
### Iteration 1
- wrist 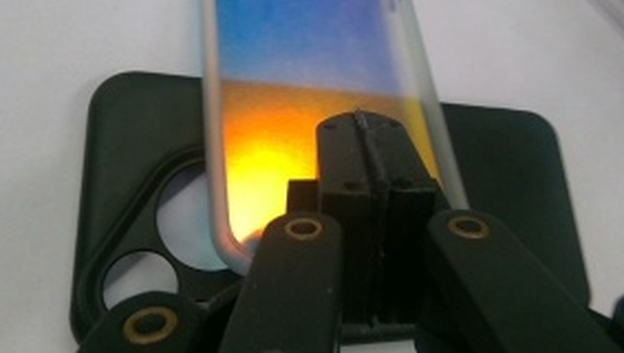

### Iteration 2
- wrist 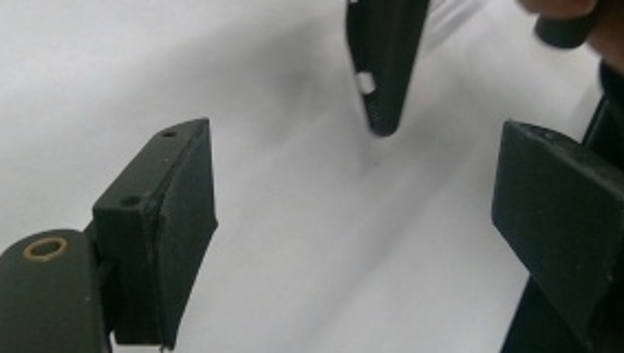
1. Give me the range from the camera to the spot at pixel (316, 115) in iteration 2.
0.244 m
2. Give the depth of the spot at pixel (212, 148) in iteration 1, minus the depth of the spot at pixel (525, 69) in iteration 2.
-0.253 m
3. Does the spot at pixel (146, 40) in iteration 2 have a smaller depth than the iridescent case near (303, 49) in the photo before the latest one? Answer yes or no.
no
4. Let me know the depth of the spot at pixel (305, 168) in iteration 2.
0.228 m
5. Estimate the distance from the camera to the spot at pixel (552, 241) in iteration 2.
0.089 m
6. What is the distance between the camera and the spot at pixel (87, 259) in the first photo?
0.119 m
